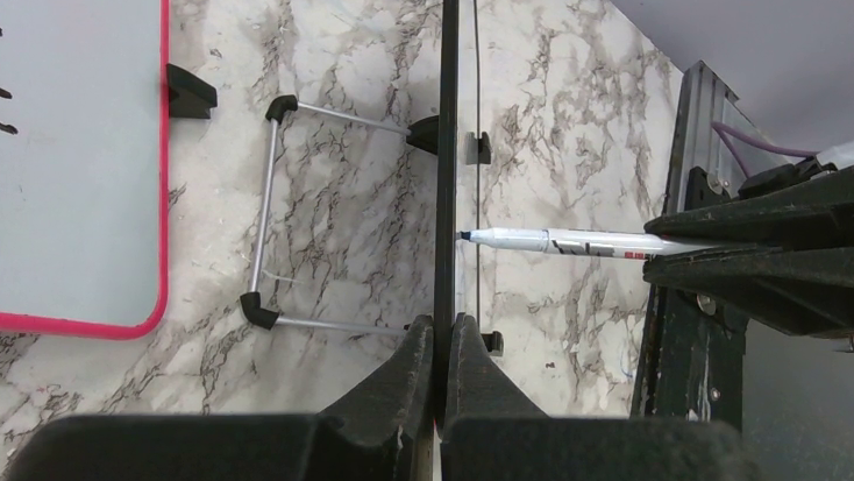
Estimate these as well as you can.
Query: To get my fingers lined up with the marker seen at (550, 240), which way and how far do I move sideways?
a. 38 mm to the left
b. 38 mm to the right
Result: b
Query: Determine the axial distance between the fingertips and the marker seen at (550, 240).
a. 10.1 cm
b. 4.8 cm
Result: b
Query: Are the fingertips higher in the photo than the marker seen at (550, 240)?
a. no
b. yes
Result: a
